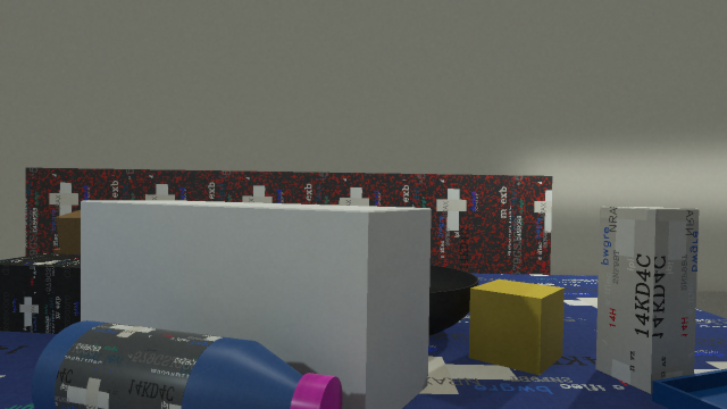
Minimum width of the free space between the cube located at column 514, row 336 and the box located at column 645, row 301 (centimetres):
3
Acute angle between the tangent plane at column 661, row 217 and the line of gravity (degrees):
0
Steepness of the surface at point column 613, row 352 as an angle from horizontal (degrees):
90
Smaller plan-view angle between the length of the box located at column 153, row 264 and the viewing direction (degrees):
60
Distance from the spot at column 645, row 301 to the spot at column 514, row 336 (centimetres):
9
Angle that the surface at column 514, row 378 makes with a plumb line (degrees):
90
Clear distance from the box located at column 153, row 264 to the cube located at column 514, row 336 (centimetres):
7
